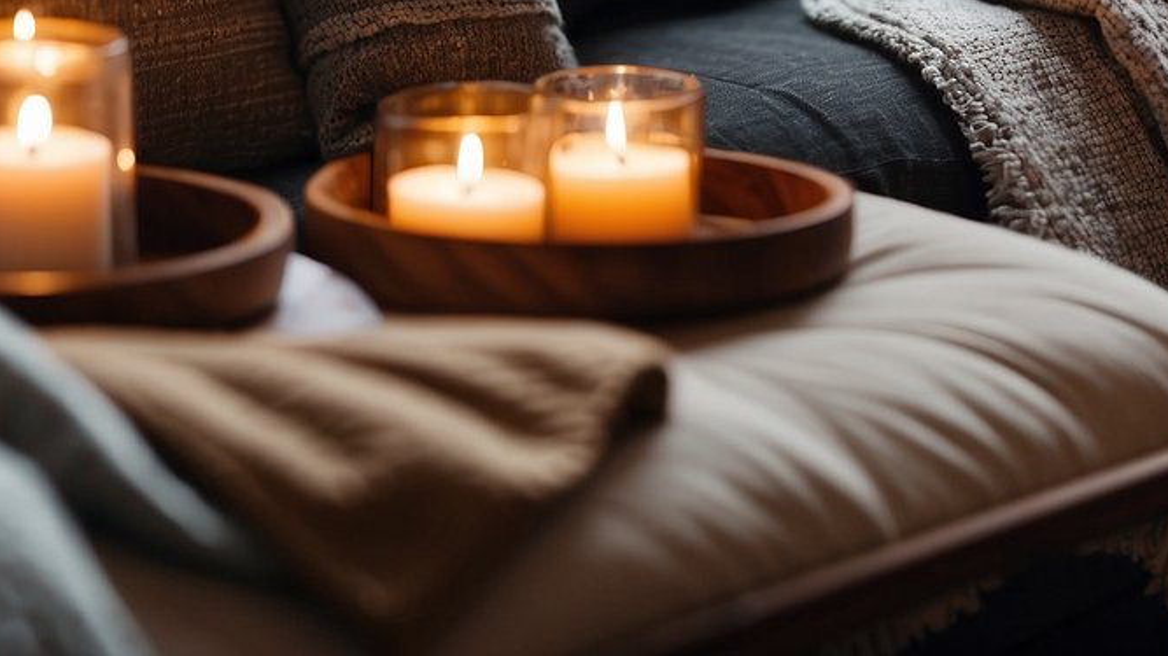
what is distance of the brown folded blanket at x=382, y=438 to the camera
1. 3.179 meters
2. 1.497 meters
2. 1.497 meters
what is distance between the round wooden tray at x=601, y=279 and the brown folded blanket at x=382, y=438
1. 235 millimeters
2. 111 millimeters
1. 235 millimeters
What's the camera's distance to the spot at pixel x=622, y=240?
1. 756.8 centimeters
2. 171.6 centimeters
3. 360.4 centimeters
2. 171.6 centimeters
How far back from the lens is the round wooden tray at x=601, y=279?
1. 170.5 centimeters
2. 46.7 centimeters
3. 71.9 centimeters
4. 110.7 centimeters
1. 170.5 centimeters
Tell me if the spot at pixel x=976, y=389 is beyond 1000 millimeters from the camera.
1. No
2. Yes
2. Yes
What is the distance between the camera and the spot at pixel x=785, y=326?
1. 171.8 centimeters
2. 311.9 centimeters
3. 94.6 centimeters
1. 171.8 centimeters
